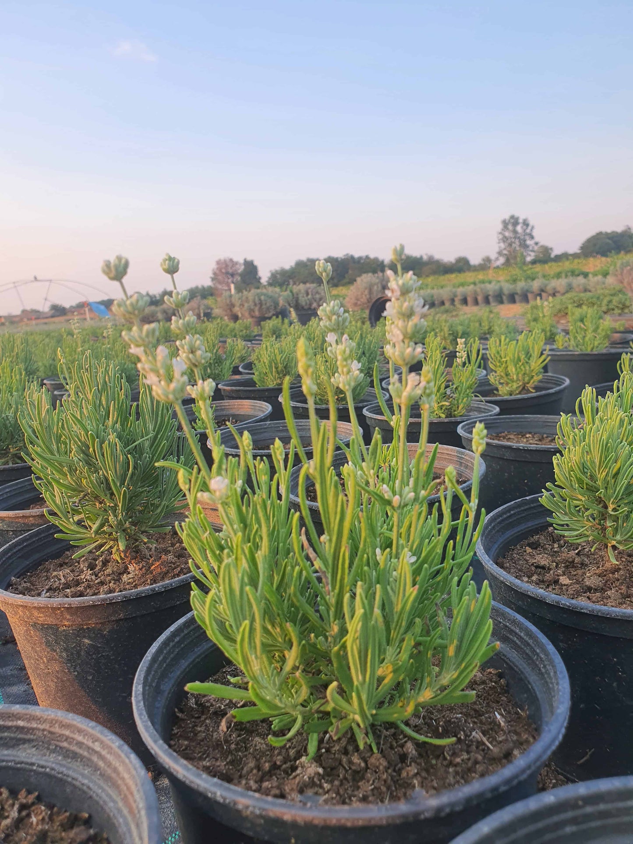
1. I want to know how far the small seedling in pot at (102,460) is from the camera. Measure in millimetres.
approx. 475 millimetres
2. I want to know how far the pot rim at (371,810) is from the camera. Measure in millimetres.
approx. 263 millimetres
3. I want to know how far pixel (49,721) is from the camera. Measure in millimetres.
approx. 329 millimetres
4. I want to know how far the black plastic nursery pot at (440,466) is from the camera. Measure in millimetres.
approx. 709 millimetres
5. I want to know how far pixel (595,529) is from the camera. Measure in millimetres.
approx. 472 millimetres
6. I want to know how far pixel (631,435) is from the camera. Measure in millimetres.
approx. 454 millimetres
